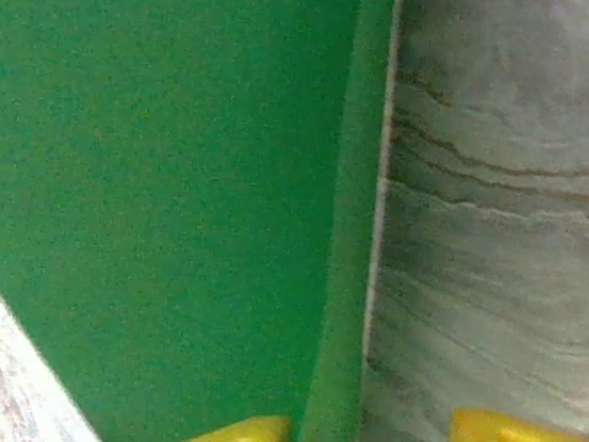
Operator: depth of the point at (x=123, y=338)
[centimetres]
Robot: approx. 9.5 cm
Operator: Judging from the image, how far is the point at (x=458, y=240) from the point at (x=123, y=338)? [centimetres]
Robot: approx. 5.2 cm
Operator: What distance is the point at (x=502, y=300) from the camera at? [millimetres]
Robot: approx. 104 mm
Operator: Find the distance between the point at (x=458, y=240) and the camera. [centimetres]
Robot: approx. 10.9 cm
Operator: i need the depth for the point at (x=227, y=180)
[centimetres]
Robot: approx. 9.3 cm
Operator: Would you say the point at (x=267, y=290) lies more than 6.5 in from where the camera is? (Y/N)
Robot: N
